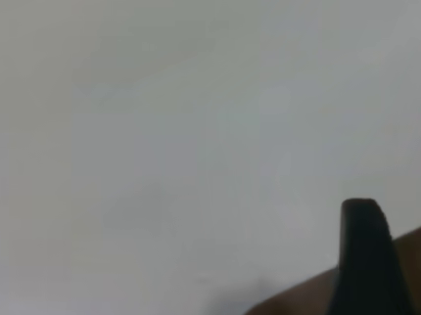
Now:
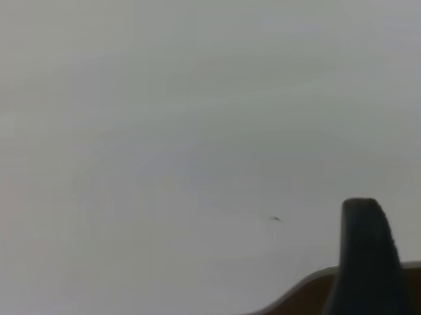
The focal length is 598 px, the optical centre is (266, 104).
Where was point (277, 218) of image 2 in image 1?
[209, 298]
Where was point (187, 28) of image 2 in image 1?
[64, 140]
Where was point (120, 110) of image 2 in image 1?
[33, 246]
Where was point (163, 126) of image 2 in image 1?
[79, 249]
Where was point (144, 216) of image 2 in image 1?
out of view
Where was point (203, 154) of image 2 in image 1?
[125, 262]
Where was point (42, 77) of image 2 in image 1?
out of view
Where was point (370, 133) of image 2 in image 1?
[261, 186]
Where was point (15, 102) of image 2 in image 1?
out of view
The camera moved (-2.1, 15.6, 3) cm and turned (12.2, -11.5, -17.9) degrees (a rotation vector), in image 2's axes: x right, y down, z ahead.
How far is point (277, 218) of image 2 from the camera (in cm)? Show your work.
Match in image 1: (209, 298)
Lens distortion: small
Without the rotation = (209, 298) rotated by (-12.2, 11.5, 17.9) degrees = (245, 436)
Shift in y = 436 - 218 = 218 px
Pixels from centre = 436 - 104 = 332 px
Depth = (focal length · move down - pixels from centre · move ahead) / shift = (598 · 15.6 - 332 · 3) / 218 = (9328.8 - 996) / 218 = 8332.8 / 218 = 38.2 cm
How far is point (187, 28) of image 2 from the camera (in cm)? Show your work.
Match in image 1: (64, 140)
Lens distortion: small
Without the rotation = (64, 140) rotated by (-12.2, 11.5, 17.9) degrees = (165, 220)
Shift in y = 220 - 28 = 192 px
Pixels from centre = 220 - 104 = 116 px
Depth = (focal length · move down - pixels from centre · move ahead) / shift = (598 · 15.6 - 116 · 3) / 192 = (9328.8 - 348) / 192 = 8980.8 / 192 = 46.8 cm
